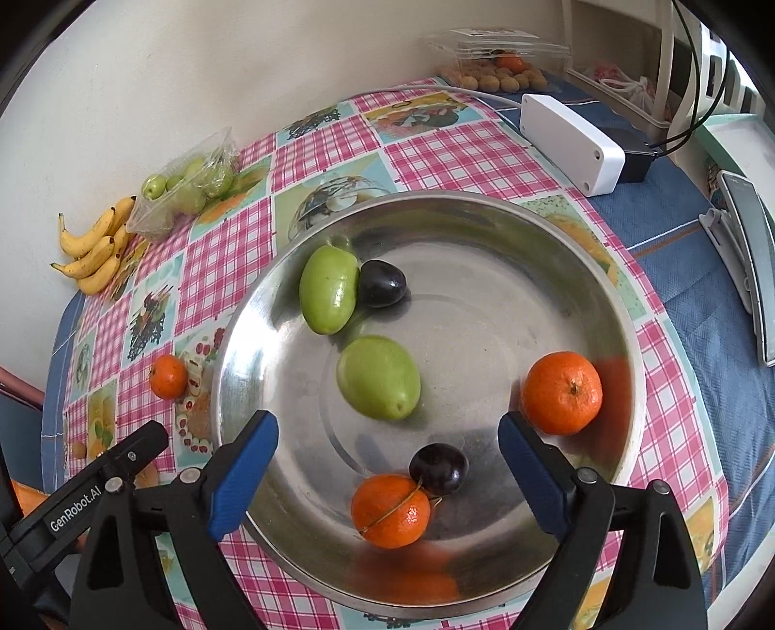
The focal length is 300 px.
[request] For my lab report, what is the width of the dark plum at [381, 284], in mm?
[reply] 29
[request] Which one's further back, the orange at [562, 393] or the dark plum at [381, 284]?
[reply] dark plum
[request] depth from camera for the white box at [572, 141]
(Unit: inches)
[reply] 6.4
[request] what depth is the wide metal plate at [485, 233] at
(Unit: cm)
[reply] 16.7
